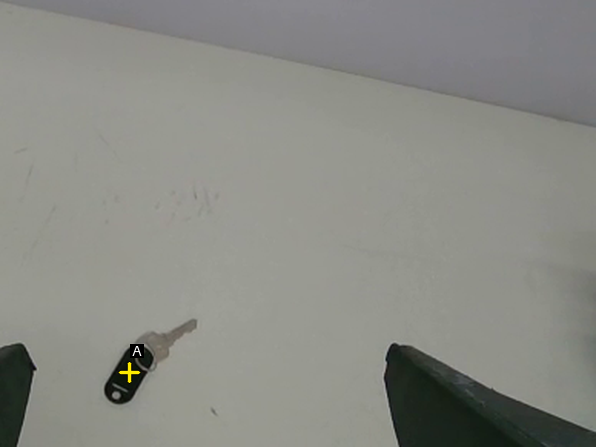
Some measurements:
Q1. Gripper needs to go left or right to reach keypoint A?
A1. Left.

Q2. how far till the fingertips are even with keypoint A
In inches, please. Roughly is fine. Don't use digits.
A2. Six inches.

